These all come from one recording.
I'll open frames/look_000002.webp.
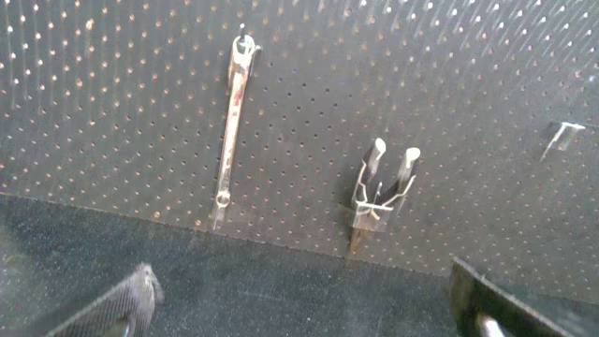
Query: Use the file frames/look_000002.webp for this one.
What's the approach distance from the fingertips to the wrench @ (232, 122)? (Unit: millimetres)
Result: 251 millimeters
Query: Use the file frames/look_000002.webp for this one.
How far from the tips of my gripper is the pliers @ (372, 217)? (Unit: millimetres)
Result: 313 millimeters
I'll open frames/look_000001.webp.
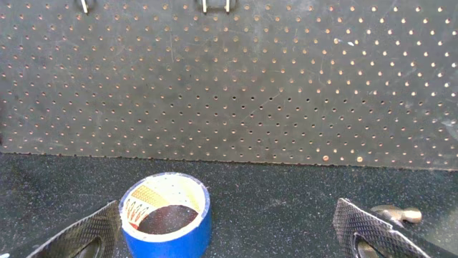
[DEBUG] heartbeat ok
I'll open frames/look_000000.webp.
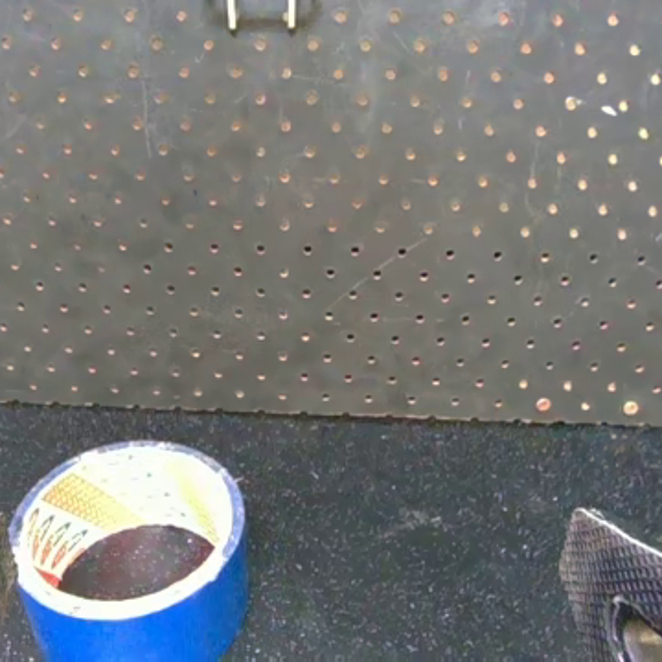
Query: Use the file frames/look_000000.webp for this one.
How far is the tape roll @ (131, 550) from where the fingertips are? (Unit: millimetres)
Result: 202 millimeters
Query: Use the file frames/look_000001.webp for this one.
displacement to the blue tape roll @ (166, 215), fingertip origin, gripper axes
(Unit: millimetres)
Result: 75 millimeters left; 144 millimeters down; 122 millimeters forward
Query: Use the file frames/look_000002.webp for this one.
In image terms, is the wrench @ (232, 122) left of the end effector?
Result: yes
